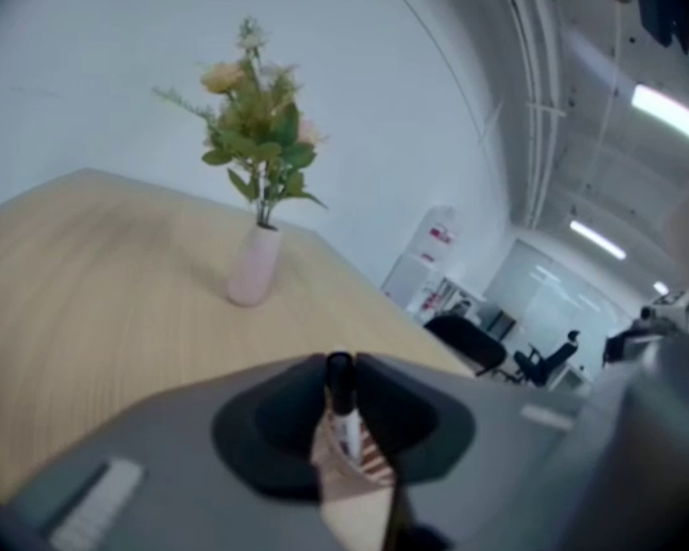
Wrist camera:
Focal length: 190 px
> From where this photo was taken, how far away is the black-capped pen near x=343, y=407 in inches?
About 4.4 inches.
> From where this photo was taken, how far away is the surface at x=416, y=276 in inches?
About 59.1 inches.
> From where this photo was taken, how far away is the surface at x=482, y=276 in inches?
About 158.3 inches.
